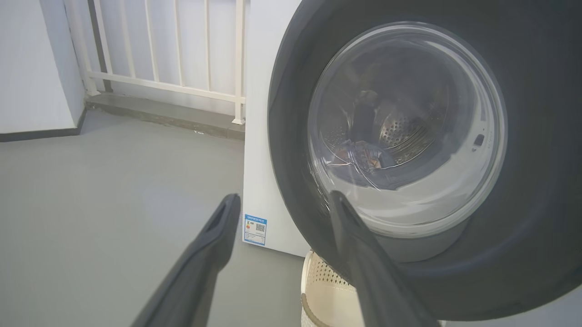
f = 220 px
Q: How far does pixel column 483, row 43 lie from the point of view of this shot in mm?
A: 323
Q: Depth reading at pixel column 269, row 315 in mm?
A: 510
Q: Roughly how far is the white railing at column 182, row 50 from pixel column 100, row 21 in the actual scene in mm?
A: 482
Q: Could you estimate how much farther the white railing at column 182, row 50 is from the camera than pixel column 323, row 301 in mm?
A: 582
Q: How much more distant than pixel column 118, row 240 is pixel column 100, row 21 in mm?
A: 478
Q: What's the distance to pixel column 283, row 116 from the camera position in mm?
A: 436
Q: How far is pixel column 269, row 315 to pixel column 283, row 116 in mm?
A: 456
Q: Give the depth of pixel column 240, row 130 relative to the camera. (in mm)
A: 1244
